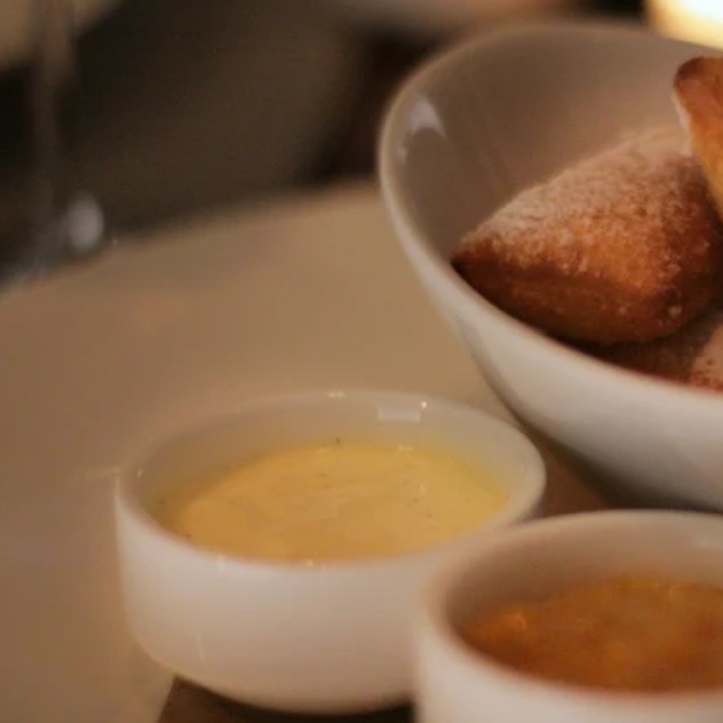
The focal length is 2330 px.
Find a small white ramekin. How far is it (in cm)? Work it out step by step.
Location: (295, 601)
Endpoints: (139, 643), (523, 437)
Span in pixels = √((523 - 139)² + (643 - 437)²) = 436 px
Real span ≈ 6.8 cm
Depth = focal length × real span / span in pixels = 2330 × 6.8 / 436 = 36.3 cm
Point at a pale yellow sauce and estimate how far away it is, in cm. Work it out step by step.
Location: (336, 501)
Endpoints: (155, 512), (503, 491)
Span in pixels = √((503 - 155)² + (512 - 491)²) = 349 px
Real span ≈ 5.9 cm
Depth = focal length × real span / span in pixels = 2330 × 5.9 / 349 = 39.4 cm
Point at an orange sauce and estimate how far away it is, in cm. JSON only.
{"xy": [649, 636], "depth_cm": 34.5}
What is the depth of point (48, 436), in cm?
45.8
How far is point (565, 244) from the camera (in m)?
0.405
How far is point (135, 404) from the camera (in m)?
0.478
